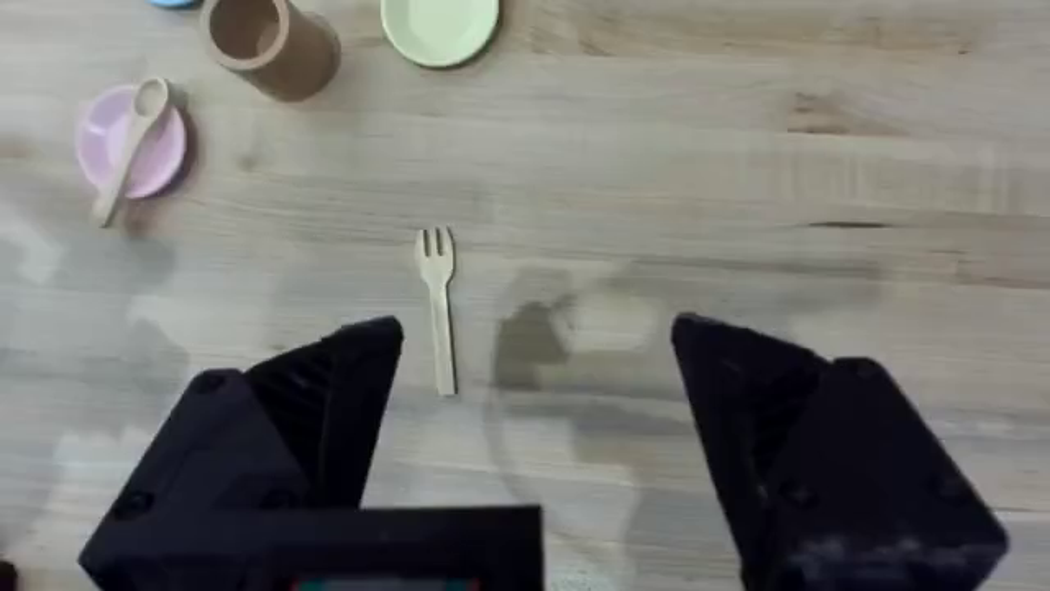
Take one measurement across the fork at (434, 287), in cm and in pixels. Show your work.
Physical size ≈ 10.6 cm
Endpoints: (434, 229), (436, 386)
Apparent size = √((436 - 434)² + (386 - 229)²) = 157 px
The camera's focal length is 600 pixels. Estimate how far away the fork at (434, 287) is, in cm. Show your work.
Depth = focal length × physical size / apparent size = 600 × 10.6 / 157 = 40.5 cm
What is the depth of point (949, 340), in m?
0.38
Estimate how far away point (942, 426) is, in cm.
37.5
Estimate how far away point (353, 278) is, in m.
0.41
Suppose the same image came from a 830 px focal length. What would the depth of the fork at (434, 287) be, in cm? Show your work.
Depth = focal length × physical size / apparent size = 830 × 10.6 / 157 = 56.0 cm
